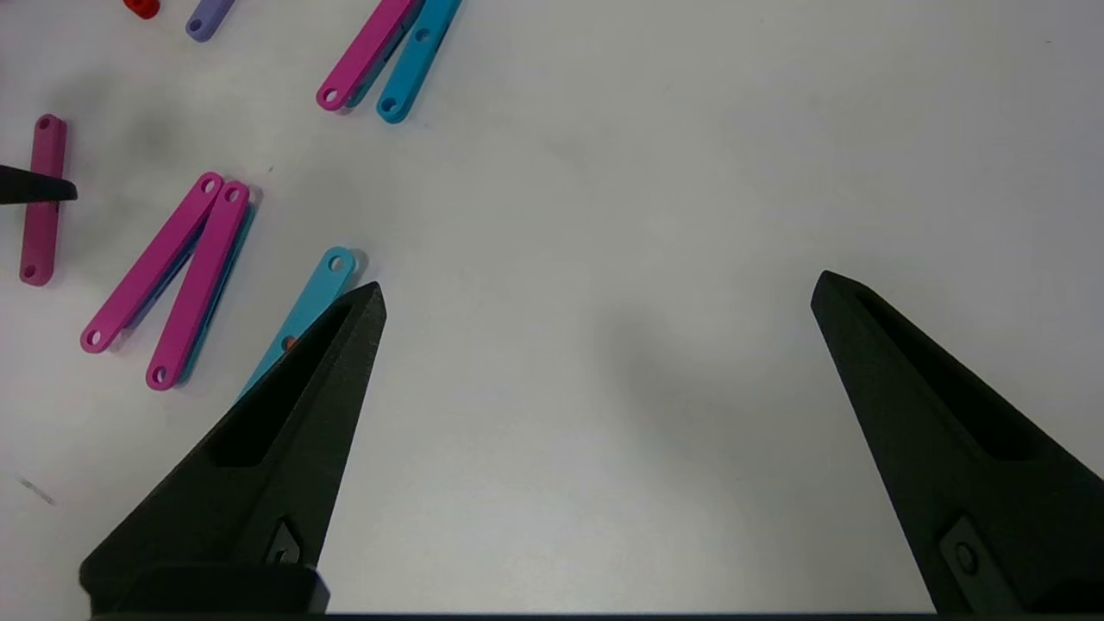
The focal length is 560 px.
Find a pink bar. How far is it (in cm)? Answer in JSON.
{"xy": [135, 287], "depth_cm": 33.4}
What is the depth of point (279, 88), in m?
0.365
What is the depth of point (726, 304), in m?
0.270
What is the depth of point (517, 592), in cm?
25.5
